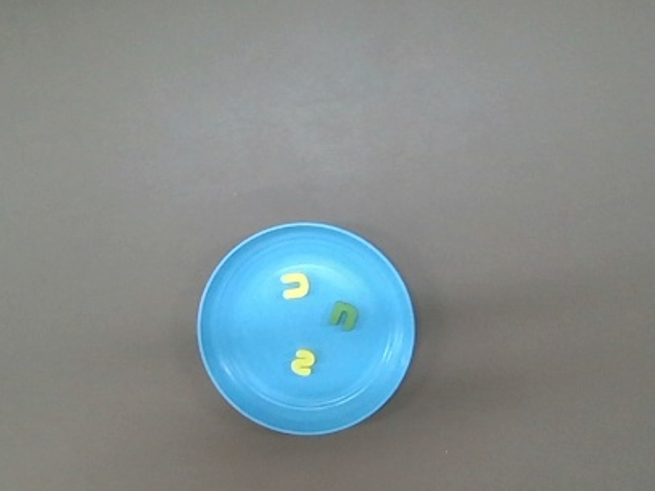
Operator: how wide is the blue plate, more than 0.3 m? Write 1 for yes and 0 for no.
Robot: 0
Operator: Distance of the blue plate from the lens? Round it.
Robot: 0.59 m
